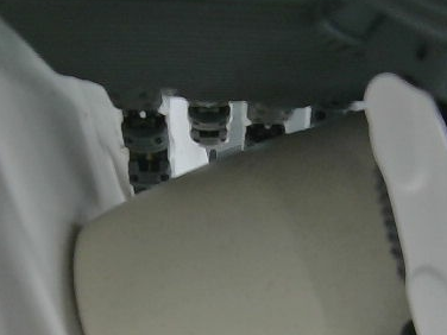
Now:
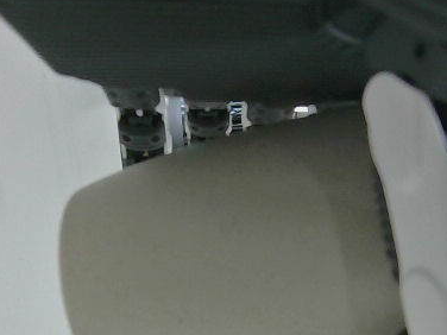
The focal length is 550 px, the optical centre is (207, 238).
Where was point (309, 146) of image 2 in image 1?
moved
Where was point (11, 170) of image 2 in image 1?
hidden
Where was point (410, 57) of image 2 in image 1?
on the gripper
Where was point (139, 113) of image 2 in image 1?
on the gripper
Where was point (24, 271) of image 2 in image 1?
out of view
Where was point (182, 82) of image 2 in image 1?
on the gripper
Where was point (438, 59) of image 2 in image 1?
on the gripper
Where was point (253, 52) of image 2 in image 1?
on the gripper
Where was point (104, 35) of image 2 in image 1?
on the gripper
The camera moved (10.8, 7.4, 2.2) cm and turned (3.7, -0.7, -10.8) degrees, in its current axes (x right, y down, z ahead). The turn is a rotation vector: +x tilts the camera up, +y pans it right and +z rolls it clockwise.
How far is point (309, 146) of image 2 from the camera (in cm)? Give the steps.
Match in image 1: it moved, so can't triangulate
Estimated depth ≈ 11.2 cm
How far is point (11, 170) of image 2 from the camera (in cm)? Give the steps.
Match in image 1: hidden, so can't triangulate
Estimated depth ≈ 33.0 cm
